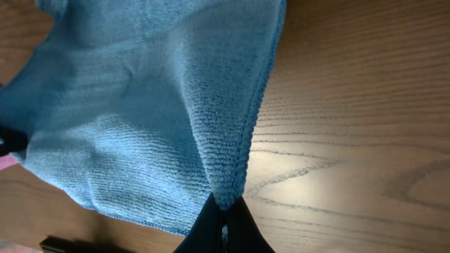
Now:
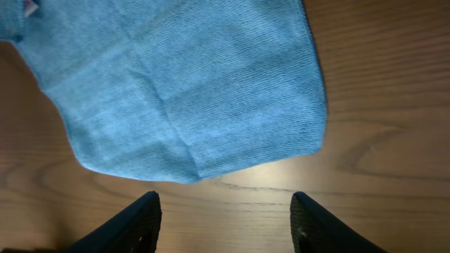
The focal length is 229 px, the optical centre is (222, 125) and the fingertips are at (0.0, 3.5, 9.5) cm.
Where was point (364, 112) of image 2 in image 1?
[419, 138]
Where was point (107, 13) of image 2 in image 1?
[137, 12]
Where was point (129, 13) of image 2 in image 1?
[154, 18]
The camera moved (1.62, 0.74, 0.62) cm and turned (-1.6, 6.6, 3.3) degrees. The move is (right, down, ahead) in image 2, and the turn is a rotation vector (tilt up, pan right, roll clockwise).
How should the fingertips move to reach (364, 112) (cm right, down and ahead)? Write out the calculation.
Same point in image 1: (419, 138)
Lens distortion: small, but the parallax is too slight for a reliable depth
Estimated depth ≈ 19.4 cm
Right of the camera = (x - centre x) × depth / focal length = (364 - 222) × 19.4 / 229 = 12.0 cm
Down from the camera = (y - centre y) × depth / focal length = (112 - 125) × 19.4 / 229 = -1.1 cm
From the fingertips = (right, down, depth) - fingertips = (12.0, -1.1, 19.4) - (0.0, 3.5, 9.5) = (12.0, -4.6, 9.9) cm
Is that point where the fingertips would close? no
